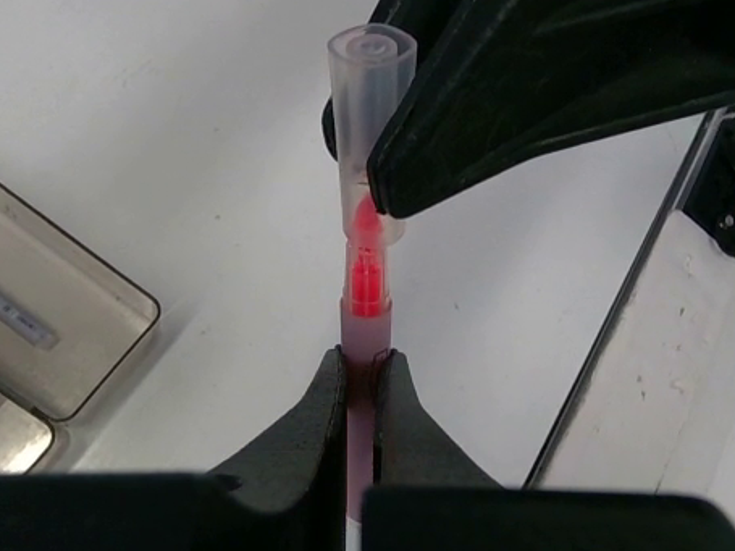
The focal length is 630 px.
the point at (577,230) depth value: 51.6 cm
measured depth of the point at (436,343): 45.0 cm
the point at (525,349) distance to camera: 47.1 cm
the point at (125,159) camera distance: 41.7 cm
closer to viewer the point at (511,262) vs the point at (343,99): The point at (343,99)
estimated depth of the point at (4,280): 37.4 cm
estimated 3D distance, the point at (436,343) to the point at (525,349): 7.3 cm
